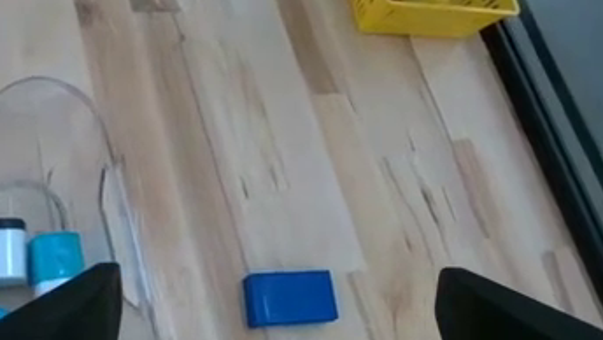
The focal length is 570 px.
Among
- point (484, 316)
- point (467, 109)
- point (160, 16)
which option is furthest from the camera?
point (467, 109)

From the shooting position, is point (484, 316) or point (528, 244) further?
point (528, 244)

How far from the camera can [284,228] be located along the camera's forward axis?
0.423m

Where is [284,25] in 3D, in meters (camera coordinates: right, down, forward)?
(-0.016, -0.125, 0.500)

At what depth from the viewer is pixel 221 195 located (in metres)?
0.409

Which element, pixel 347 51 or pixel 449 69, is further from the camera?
pixel 449 69

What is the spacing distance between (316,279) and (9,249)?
203 mm

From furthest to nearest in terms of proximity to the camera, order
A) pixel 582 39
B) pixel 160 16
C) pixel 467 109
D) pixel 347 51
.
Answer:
pixel 582 39
pixel 467 109
pixel 347 51
pixel 160 16

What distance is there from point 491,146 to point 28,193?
41.2cm

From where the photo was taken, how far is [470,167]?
535mm

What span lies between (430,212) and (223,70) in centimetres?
20.8

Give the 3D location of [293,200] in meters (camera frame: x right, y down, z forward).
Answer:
(-0.007, 0.024, 0.436)

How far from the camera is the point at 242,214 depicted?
16.19 inches

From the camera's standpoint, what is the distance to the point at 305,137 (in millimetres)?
464

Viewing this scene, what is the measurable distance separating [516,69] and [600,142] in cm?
200.2

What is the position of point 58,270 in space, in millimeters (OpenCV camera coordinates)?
(-137, 57, 304)

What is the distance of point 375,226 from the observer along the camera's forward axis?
461mm

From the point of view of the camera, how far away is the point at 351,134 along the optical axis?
48.7 centimetres

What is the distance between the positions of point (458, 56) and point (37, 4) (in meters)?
0.393

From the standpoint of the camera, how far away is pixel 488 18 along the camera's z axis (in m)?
0.551

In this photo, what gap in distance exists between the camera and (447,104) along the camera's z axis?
553 mm

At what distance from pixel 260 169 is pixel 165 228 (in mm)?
91

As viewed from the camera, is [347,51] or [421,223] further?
[347,51]
